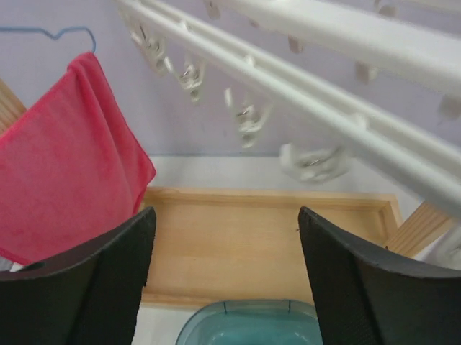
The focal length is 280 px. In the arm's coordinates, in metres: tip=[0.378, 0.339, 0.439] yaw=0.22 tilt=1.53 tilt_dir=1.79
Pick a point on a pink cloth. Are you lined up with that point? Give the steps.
Pink cloth: pixel (77, 172)
Going straight down, the gripper lands at: (252, 335)
Offset right in the picture: about -0.222 m
Offset up in the picture: about 0.165 m
Picture right, in the arm's axes = (cos(yaw), sin(yaw)) = (cos(0.22), sin(0.22)) = (0.976, 0.218)
Picture up, in the arm's axes = (-sin(yaw), cos(yaw)) = (-0.218, 0.976)
Move = offset right * picture right + offset up * picture up = -0.222 * (0.976, 0.218) + 0.165 * (-0.218, 0.976) = (-0.253, 0.113) m
Goal = tip + move = (0.378, 0.339) + (-0.253, 0.113) = (0.125, 0.452) m
Distance to move = sqrt((-0.253)^2 + 0.113^2) = 0.277 m
Lined up (within 0.02 m)? 0.277 >= 0.02, so no
